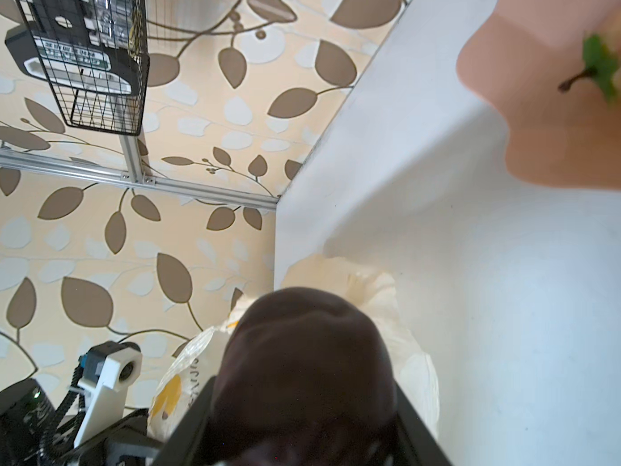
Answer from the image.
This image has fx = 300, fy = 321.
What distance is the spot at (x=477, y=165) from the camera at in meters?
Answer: 0.277 m
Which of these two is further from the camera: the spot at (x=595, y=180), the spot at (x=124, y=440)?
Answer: The spot at (x=124, y=440)
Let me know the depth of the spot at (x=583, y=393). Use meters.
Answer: 0.191 m
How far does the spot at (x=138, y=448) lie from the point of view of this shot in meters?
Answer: 0.293 m
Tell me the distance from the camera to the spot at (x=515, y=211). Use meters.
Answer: 0.240 m
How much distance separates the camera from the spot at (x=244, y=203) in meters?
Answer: 0.990 m
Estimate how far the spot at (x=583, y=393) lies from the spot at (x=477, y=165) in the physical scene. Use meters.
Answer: 0.173 m
